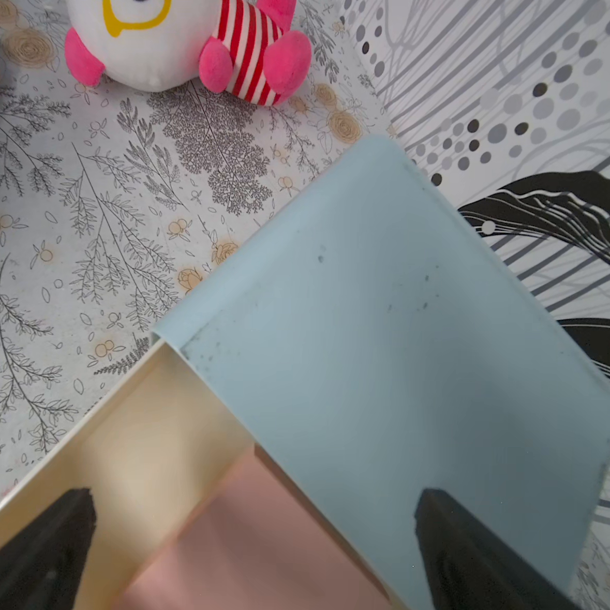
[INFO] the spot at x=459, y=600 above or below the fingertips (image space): Below.
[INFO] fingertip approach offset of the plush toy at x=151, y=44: 10 in.
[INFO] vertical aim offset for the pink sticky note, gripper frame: 2 in down.
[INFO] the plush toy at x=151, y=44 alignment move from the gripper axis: 3 in left, then 5 in up.
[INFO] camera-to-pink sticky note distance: 5 in.
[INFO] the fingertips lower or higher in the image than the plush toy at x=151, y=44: Lower.
